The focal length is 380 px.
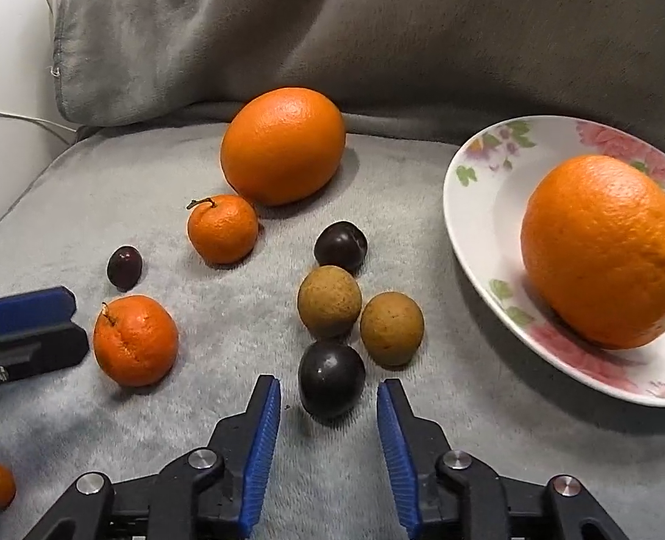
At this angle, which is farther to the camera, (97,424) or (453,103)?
(453,103)

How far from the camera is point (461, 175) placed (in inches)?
6.53

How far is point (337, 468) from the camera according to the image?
11.7 cm

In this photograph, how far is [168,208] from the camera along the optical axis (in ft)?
0.76

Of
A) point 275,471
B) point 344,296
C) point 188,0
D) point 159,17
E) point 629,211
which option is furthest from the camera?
point 159,17

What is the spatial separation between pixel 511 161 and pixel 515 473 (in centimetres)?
15.3

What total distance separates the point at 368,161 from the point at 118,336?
172 millimetres

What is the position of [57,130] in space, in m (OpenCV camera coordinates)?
(-0.337, -0.180, 0.350)

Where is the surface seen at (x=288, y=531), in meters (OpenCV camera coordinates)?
(-0.014, 0.087, 0.103)

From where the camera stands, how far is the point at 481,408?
4.82 inches

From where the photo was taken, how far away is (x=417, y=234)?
0.599 ft

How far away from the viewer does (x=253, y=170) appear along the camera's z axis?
0.18m

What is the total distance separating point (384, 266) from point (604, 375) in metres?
0.11

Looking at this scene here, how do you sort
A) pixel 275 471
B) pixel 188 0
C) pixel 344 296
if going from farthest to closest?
pixel 188 0, pixel 344 296, pixel 275 471

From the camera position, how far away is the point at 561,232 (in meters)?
0.10

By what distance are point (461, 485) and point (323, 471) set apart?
63 millimetres

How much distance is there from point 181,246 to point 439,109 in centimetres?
18.8

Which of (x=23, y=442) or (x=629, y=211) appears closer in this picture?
(x=629, y=211)

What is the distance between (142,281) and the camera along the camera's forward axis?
0.637ft

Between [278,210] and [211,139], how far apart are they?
0.12 m

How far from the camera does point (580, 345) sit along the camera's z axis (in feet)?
0.36

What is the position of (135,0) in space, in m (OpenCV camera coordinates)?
(-0.167, -0.239, 0.229)

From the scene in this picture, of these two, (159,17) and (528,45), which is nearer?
(528,45)
